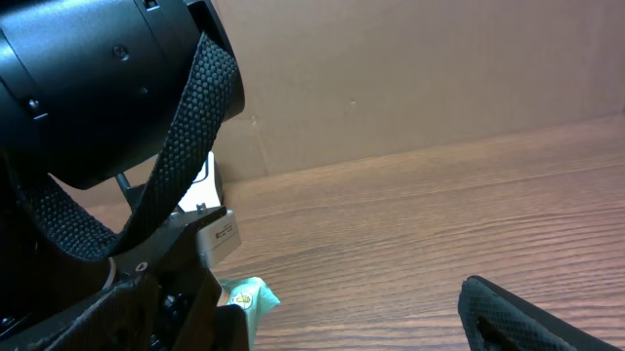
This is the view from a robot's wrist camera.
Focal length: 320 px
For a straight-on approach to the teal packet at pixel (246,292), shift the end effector 0.04m left and 0.07m down.
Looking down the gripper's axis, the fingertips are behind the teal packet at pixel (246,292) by 0.07m.
